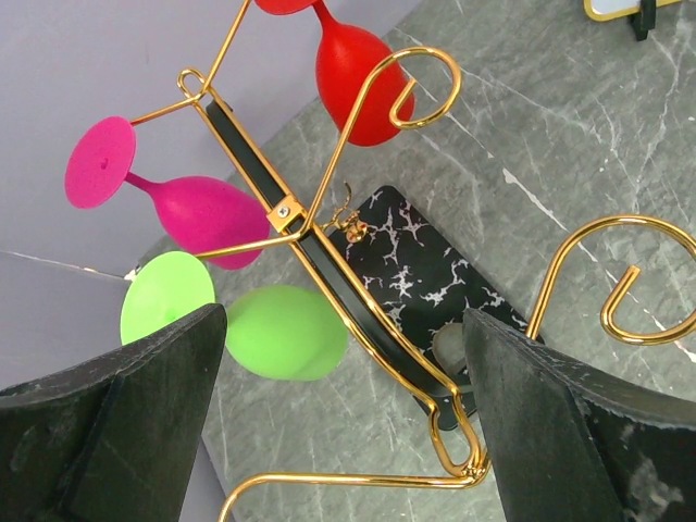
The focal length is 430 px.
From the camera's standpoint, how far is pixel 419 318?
46.6 centimetres

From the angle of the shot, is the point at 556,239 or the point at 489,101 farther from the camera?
the point at 489,101

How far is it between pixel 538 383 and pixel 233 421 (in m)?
0.53

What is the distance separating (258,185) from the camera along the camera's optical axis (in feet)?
0.86

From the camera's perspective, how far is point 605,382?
85 mm

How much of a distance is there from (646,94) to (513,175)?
0.15m

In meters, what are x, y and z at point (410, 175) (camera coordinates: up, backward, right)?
(0.110, -0.531, 0.079)

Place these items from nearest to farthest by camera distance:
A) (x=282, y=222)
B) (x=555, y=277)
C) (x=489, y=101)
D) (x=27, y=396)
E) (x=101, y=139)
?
(x=27, y=396)
(x=555, y=277)
(x=282, y=222)
(x=101, y=139)
(x=489, y=101)

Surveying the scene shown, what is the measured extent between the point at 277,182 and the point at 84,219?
0.45m

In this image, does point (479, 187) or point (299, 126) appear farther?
point (299, 126)

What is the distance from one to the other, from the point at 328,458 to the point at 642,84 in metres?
0.54

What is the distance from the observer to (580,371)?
3.56 inches

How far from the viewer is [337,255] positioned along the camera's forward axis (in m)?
0.23

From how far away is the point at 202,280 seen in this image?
24.2 centimetres

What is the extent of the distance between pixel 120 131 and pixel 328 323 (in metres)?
0.22

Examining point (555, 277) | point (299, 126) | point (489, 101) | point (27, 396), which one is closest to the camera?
point (27, 396)

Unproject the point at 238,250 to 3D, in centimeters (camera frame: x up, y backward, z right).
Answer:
(0.8, -25.1, -6.4)

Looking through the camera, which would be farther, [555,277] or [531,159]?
[531,159]

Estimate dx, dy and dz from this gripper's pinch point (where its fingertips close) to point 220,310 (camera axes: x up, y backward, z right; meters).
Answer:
(0.003, 0.003, -0.045)

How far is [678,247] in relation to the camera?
0.40m

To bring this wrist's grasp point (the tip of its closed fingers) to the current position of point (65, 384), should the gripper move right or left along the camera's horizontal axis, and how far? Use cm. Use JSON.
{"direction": "left", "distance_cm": 5.6}

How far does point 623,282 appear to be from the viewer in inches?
6.57

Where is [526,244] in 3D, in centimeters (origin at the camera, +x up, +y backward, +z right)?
(2.1, -45.7, 19.4)

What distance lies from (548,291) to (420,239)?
311 mm

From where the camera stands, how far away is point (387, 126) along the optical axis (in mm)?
404

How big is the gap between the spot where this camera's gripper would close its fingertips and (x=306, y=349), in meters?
0.19

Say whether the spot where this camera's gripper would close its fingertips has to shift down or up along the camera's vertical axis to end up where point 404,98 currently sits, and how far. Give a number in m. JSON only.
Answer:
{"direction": "up", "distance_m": 0.110}
